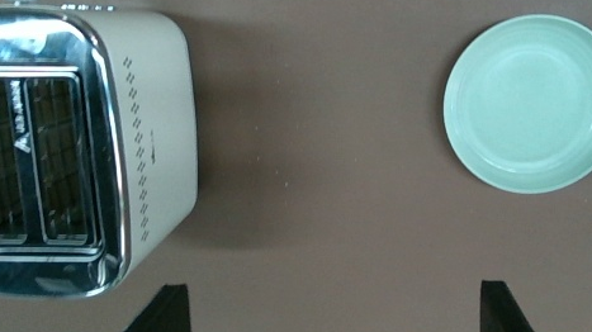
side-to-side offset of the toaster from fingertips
It's 22.2 cm left.
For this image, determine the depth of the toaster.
It's roughly 39.1 cm from the lens.
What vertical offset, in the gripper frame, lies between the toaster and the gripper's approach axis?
Nudge it 3.4 cm up.
